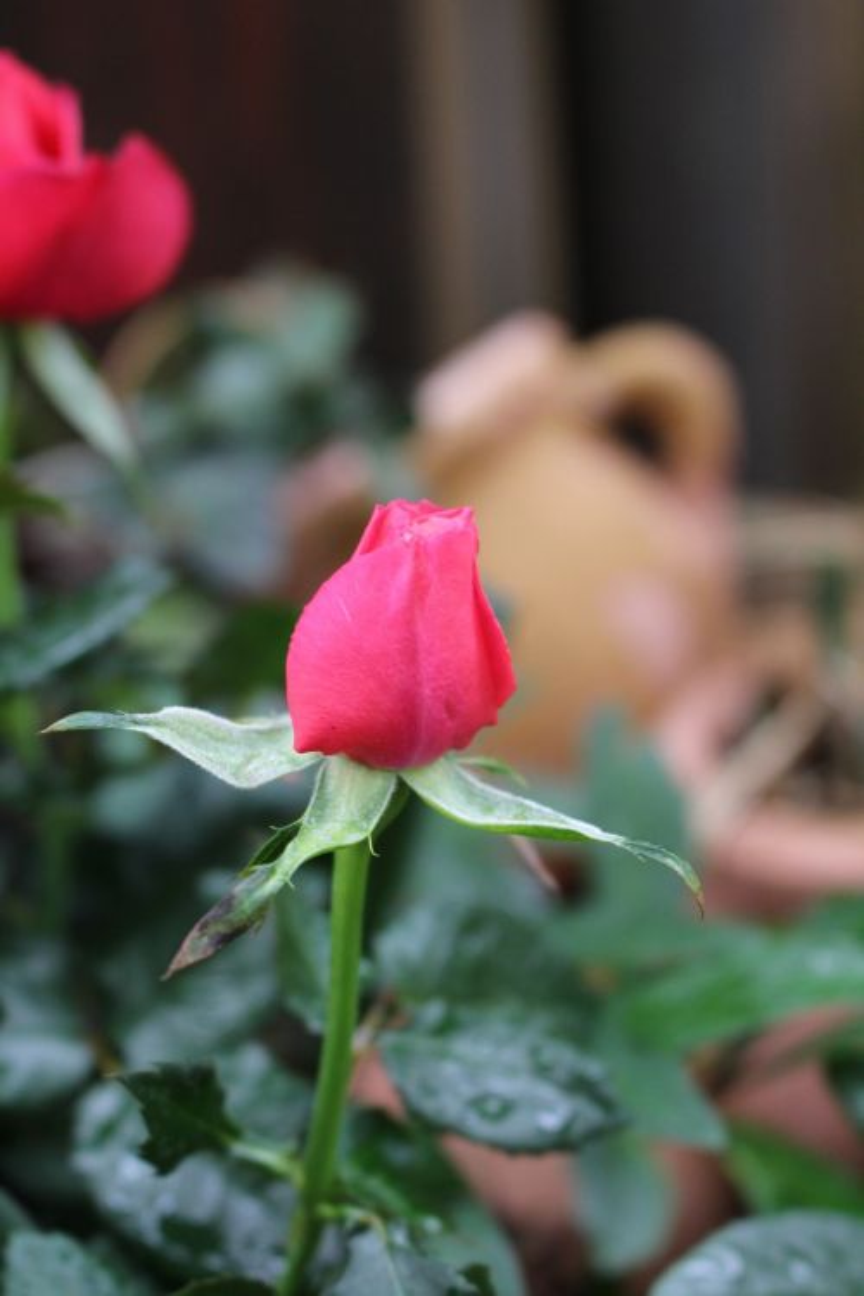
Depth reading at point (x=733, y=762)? 663 mm
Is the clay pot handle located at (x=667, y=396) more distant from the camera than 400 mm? Yes
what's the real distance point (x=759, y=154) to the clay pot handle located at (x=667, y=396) 238 mm
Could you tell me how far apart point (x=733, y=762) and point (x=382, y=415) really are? 161 mm
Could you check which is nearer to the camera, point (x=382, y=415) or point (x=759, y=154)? Point (x=382, y=415)
